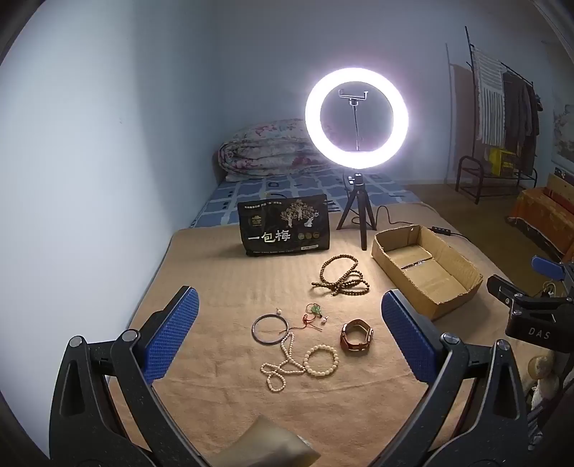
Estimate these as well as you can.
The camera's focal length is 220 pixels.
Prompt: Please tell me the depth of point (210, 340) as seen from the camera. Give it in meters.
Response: Somewhere near 0.36 meters.

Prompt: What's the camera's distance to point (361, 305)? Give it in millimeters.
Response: That's 411 millimeters.

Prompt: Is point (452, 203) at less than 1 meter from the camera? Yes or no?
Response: No

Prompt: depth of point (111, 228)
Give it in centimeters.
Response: Its depth is about 39 centimeters.

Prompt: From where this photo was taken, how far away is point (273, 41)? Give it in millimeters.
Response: About 1244 millimeters.

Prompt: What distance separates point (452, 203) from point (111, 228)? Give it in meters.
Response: Looks like 2.16 meters.

